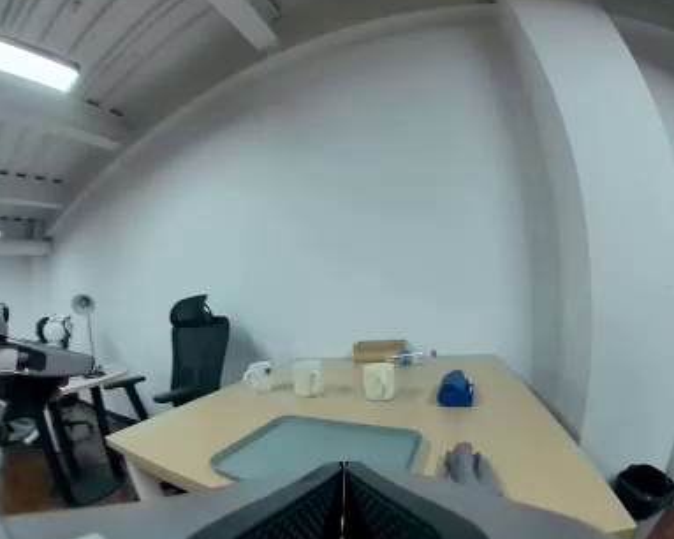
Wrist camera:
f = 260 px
[request] I'd like the distance from the camera to the cloth @ (463,464).
[reply] 0.29 m
[request] ok so the tray @ (312,443) and the spot at (275,206), which one is further away from the camera in this shot
[reply] The spot at (275,206)
[request] Between the spot at (254,397) and the spot at (328,231), what's the distance?
[reply] 0.89 m
